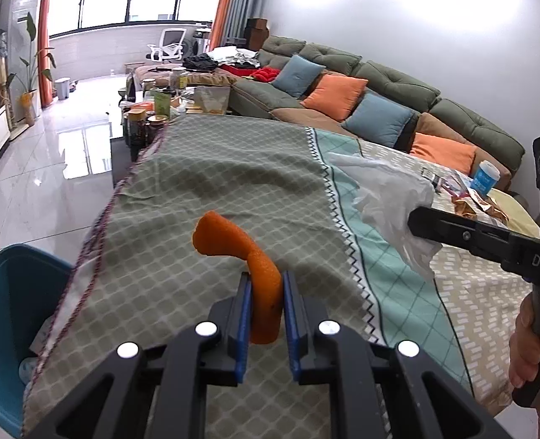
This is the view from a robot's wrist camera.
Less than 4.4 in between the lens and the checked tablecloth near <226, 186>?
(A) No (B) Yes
A

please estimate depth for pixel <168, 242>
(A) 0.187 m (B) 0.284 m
A

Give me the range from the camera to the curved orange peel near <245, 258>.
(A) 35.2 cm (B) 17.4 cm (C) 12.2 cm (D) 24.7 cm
C

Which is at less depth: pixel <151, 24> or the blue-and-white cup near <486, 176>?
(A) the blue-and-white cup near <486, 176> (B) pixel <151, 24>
A

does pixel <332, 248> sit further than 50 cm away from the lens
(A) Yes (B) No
B

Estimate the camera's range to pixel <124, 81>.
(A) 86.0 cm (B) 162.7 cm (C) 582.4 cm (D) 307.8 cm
D

